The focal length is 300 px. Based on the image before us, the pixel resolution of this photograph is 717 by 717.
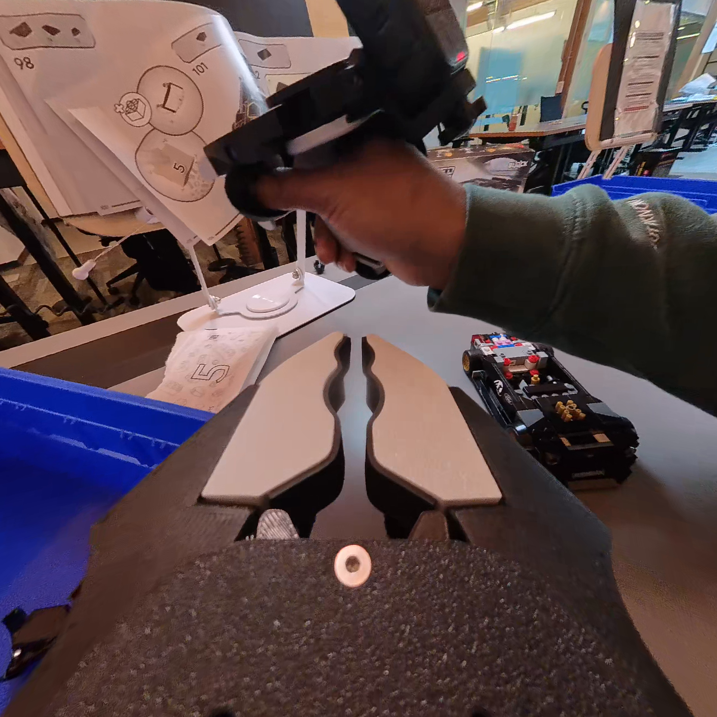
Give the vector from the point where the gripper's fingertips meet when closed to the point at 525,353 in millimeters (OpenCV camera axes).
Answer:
(155, 5, 132)

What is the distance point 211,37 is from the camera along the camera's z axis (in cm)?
24.7

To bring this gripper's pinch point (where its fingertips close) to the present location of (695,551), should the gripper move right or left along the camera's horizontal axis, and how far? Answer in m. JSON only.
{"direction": "right", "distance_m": 0.190}

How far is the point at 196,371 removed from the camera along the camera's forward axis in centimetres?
32.5

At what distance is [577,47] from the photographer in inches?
150.76

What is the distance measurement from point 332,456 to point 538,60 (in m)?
7.189

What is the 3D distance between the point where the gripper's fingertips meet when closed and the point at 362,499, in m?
0.125

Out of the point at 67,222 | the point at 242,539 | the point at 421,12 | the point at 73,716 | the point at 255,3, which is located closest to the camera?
the point at 73,716

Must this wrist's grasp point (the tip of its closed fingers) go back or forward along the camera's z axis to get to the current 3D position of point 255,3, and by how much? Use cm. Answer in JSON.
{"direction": "forward", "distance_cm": 14.7}

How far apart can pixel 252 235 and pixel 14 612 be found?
2.711m

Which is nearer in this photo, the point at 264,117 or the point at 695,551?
the point at 264,117

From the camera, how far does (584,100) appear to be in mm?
4423

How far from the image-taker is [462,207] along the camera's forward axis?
150mm

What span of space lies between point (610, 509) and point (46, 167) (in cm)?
47.4

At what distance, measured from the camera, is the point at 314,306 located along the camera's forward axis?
432 millimetres

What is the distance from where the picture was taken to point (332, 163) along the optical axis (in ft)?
0.509

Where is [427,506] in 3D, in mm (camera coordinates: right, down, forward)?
(14, 31, 63)

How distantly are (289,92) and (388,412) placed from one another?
0.466 ft

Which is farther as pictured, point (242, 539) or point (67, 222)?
point (67, 222)

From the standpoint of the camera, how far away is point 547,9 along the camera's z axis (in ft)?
14.550

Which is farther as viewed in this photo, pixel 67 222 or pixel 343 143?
pixel 67 222

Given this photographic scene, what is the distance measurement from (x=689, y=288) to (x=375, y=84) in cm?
16.5

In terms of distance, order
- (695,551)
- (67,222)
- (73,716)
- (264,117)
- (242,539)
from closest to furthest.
(73,716), (242,539), (264,117), (695,551), (67,222)

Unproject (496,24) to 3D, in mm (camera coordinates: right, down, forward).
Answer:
(2112, -5119, 4605)

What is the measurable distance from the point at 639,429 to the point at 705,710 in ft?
0.522

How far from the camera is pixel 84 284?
2625mm

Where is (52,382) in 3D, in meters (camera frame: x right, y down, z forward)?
(-0.175, 0.014, 0.172)
